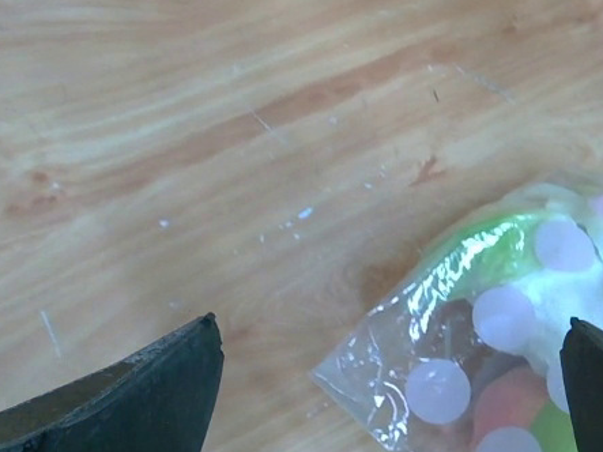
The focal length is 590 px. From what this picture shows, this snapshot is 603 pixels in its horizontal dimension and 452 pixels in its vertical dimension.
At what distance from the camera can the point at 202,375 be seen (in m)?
0.14

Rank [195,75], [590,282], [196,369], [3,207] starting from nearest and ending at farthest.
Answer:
[196,369] → [590,282] → [3,207] → [195,75]

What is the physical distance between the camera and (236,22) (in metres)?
0.33

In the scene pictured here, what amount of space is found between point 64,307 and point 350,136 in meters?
0.17

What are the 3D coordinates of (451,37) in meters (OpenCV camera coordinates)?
(0.090, -0.113, 0.350)

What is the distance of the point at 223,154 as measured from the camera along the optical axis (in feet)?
1.03

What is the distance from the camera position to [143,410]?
10.6 cm

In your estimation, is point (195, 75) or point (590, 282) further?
point (195, 75)

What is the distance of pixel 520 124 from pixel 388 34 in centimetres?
9.6

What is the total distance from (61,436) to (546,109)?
34.3 cm

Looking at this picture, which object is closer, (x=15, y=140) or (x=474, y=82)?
(x=15, y=140)

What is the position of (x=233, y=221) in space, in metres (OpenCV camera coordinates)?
(-0.033, -0.002, 0.309)

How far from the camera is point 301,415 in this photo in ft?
0.97

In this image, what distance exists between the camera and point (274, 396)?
0.974 feet

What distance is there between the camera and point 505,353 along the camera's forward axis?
0.733 ft

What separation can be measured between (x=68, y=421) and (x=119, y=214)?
0.733ft

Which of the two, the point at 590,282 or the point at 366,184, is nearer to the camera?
the point at 590,282

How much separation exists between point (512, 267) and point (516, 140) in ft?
0.45

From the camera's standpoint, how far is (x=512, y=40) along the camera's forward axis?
0.36m

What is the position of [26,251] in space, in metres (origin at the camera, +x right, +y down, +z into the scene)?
(-0.124, 0.012, 0.291)

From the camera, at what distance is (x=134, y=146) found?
12.12 inches

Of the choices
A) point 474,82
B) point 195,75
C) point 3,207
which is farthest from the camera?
point 474,82

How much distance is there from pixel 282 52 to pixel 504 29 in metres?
0.14
